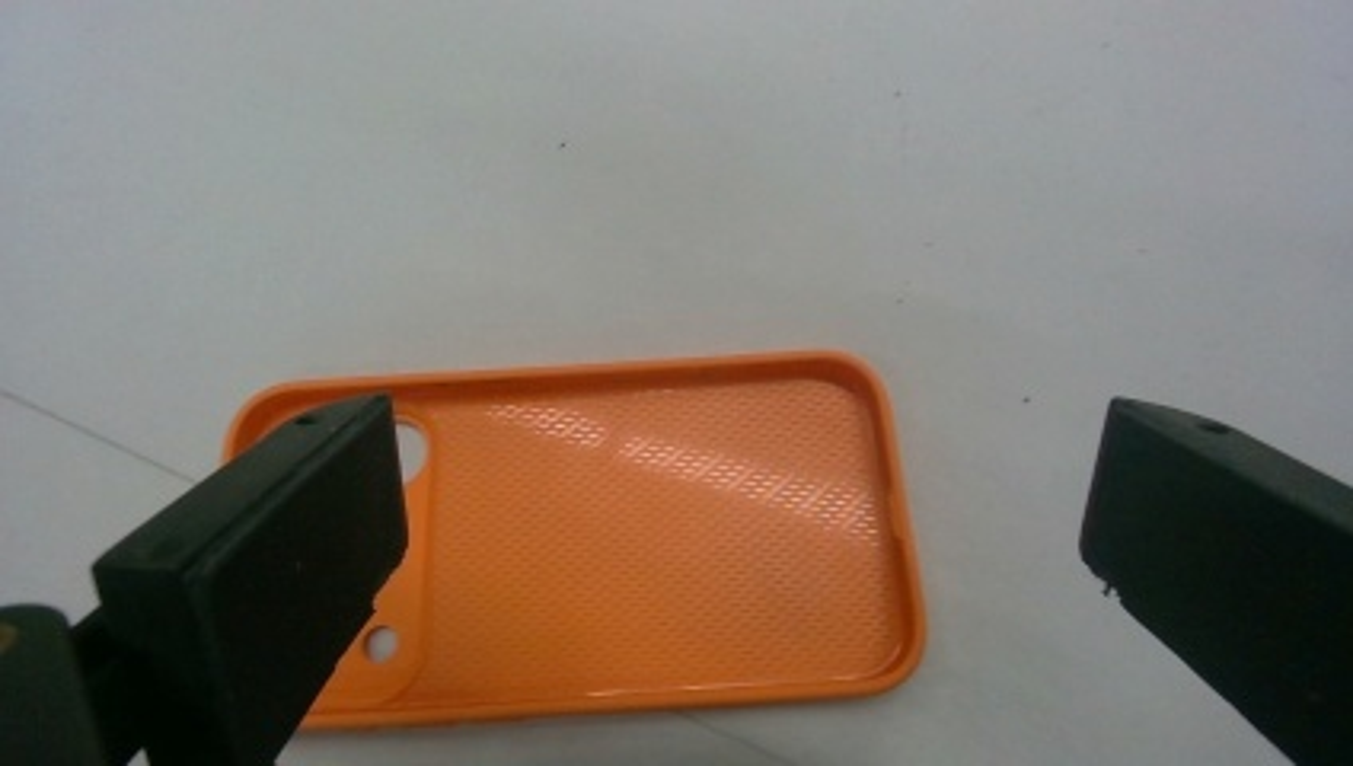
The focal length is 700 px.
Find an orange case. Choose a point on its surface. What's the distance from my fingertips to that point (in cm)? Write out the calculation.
Where the fingertips would meet: pixel (730, 422), depth ≈ 11.2 cm
Orange case: pixel (658, 563), depth ≈ 15.9 cm
Ahead = object depth − fingertip depth = 15.9 − 11.2 = 4.7 cm
Right of the fingertips ≈ -1.3 cm
Down from the fingertips ≈ 3.5 cm
Distance = √(ahead² + right² + down²) = √(4.7² + (-1.3)² + 3.5²) = 6.0 cm
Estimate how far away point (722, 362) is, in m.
0.171
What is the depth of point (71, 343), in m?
0.188
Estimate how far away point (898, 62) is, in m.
0.206
